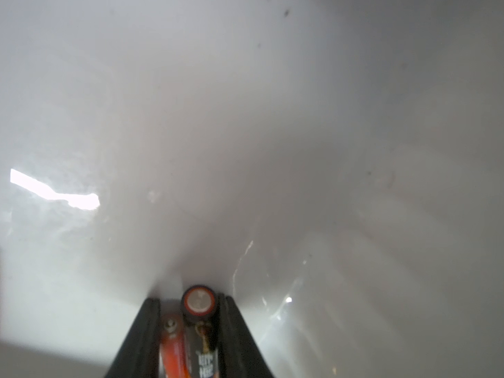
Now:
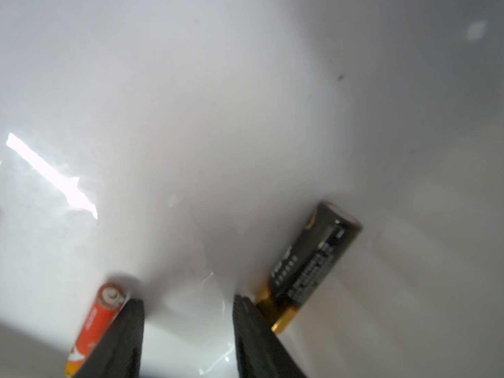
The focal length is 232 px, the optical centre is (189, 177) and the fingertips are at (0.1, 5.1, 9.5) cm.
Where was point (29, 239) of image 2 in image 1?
[35, 268]
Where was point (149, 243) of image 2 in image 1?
[149, 242]
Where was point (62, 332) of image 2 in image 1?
[98, 347]
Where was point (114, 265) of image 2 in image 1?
[123, 272]
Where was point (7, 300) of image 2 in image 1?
[38, 329]
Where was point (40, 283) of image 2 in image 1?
[60, 307]
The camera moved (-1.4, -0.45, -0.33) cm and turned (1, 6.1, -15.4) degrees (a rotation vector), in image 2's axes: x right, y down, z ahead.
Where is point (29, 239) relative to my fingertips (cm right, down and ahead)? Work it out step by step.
Match in image 1: (35, 268)
Lens distortion: small
With the camera's turn undone = (35, 268) rotated by (-1, -6.1, 15.4) degrees = (-26, 229)
Disparity in x = -26 − 29 = -55 px
Pixels from centre = -26 − 189 = -215 px
Depth = (focal length × move right − pixels from centre × move ahead) / disparity = (232 × (-1.4) − (-215) × (-0.33)) / (-55) = (-324.8 − 70.95) / (-55) = -395.75 / (-55) = 7.2 cm
Right of the camera = (x − centre x) × depth / focal length = (29 − 189) × 7.2 / 232 = -5.0 cm
Down from the camera = (y − centre y) × depth / focal length = (239 − 177) × 7.2 / 232 = 1.9 cm
From the fingertips = (right, down, depth) − fingertips = (-5.0, 1.9, 7.2) − (0.1, 5.1, 9.5) = (-5.1, -3.2, -2.3) cm
Between the fingers? no
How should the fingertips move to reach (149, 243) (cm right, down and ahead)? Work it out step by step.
Match in image 1: (149, 242)
Lens distortion: small
With the camera's turn undone = (149, 242) rotated by (-1, -6.1, 15.4) degrees = (106, 231)
Disparity in x = 106 − 149 = -43 px
Pixels from centre = 106 − 189 = -83 px
Depth = (focal length × move right − pixels from centre × move ahead) / disparity = (232 × (-1.4) − (-83) × (-0.33)) / (-43) = (-324.8 − 27.39) / (-43) = -352.19 / (-43) = 8.2 cm
Right of the camera = (x − centre x) × depth / focal length = (149 − 189) × 8.2 / 232 = -1.4 cm
Down from the camera = (y − centre y) × depth / focal length = (243 − 177) × 8.2 / 232 = 2.3 cm
From the fingertips = (right, down, depth) − fingertips = (-1.4, 2.3, 8.2) − (0.1, 5.1, 9.5) = (-1.5, -2.8, -1.3) cm
Between the fingers? no
